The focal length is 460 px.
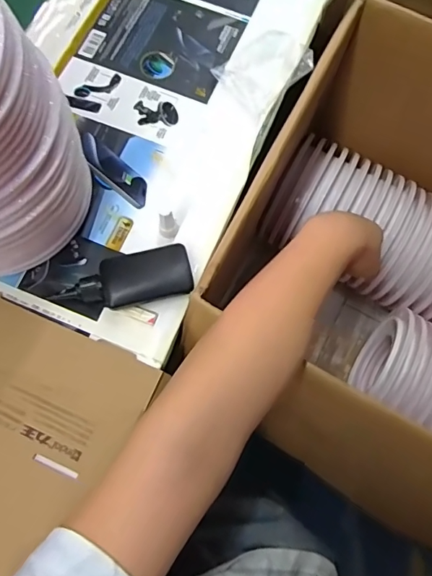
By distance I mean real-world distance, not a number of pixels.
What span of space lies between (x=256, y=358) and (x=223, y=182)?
0.240m

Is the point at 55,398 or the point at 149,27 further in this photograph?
the point at 149,27

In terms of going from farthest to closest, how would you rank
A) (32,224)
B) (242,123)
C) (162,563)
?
(242,123), (32,224), (162,563)

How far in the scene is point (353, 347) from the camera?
32.50 inches

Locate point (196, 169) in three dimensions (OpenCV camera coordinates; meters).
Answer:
(-0.023, -0.137, 0.525)

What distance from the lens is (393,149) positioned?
71.9 cm

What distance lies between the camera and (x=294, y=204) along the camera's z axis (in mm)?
699

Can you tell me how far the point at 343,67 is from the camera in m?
0.651

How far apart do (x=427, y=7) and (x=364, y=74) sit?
10.8 cm

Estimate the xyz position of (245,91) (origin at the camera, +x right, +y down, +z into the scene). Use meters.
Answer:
(0.036, -0.242, 0.558)

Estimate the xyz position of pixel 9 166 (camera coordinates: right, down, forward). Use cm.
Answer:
(-15.0, -8.8, 33.1)

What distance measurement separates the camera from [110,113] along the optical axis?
543 millimetres

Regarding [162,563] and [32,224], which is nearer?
[162,563]

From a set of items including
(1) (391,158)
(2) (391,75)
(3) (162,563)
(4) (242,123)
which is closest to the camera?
(3) (162,563)

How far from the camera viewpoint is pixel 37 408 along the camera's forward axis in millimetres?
443

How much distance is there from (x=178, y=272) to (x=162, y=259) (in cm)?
2.2

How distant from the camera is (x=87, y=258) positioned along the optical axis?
0.494 m

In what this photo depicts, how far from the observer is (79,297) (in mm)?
461

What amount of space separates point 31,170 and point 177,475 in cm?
25.1

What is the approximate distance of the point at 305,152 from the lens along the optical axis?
0.703 metres

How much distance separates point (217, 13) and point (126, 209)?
308 millimetres

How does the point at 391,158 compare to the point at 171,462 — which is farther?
the point at 391,158

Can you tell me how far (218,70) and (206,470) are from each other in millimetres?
465
